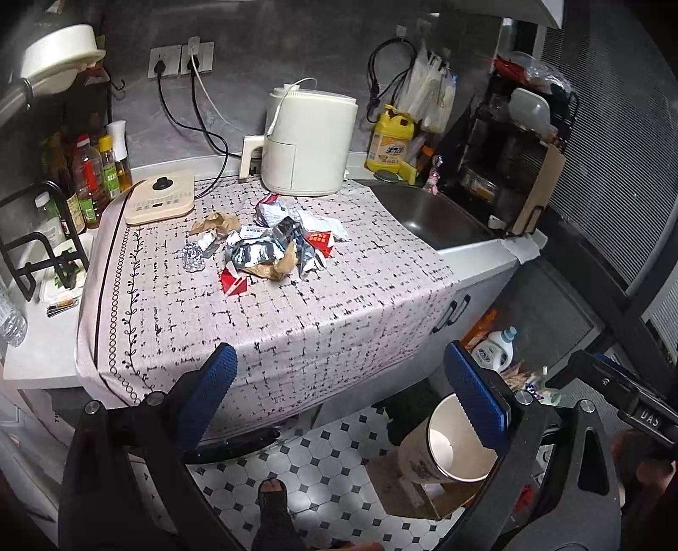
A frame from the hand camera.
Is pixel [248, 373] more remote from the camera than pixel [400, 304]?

no

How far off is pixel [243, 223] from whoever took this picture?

49.8 centimeters

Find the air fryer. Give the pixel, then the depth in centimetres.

[307, 140], 51.3 centimeters

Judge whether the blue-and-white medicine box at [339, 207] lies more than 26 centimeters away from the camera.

no blue-and-white medicine box in this image

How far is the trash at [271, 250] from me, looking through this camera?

39.0 centimeters

